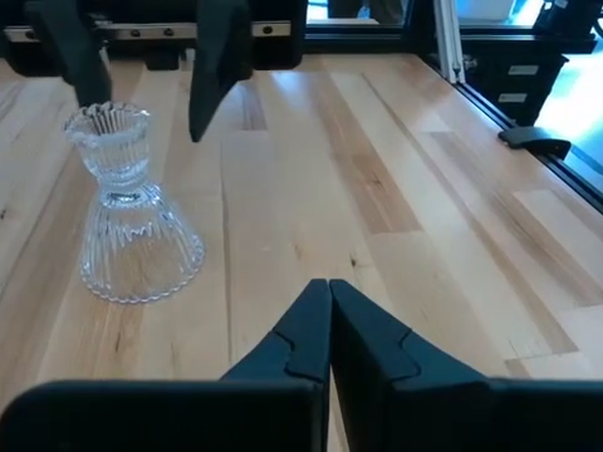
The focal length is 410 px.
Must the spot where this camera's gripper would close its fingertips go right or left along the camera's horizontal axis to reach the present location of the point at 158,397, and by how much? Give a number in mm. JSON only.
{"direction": "left", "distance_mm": 20}

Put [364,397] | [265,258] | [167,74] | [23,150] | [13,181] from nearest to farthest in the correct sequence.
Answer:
[364,397]
[265,258]
[13,181]
[23,150]
[167,74]

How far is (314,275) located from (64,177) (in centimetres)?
21.5

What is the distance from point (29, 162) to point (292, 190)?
218 millimetres

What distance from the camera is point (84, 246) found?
0.26 metres

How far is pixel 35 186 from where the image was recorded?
0.990 ft

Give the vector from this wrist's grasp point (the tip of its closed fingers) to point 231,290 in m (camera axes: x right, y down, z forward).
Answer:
(-0.048, 0.017, 0.125)

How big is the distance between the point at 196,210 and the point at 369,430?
0.24m

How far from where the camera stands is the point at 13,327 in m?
0.21

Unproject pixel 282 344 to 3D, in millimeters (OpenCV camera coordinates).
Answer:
(-3, 20, 69)

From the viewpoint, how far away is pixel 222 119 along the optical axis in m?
0.40

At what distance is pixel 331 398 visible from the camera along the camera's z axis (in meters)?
0.18

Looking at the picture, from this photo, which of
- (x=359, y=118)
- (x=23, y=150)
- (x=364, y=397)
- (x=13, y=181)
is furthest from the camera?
(x=359, y=118)

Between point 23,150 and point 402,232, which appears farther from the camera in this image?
point 23,150

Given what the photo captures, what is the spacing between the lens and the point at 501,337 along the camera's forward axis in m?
0.22

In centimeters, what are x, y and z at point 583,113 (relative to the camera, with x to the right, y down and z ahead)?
(172.2, -68.7, 250.2)

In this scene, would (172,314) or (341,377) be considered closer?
(341,377)

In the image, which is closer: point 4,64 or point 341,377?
point 341,377

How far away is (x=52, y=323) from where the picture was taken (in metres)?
0.21

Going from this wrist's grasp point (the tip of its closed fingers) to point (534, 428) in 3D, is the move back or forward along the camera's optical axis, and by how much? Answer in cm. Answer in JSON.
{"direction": "back", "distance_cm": 7.3}

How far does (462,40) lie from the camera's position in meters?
0.59

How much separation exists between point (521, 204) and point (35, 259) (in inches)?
13.51

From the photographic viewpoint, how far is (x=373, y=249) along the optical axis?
26.8 centimetres

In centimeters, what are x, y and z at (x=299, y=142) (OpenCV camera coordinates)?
(-0.2, -7.7, 37.5)

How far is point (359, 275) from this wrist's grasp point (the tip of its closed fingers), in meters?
0.14

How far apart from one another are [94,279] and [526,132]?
1.296 feet

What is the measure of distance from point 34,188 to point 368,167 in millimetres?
263
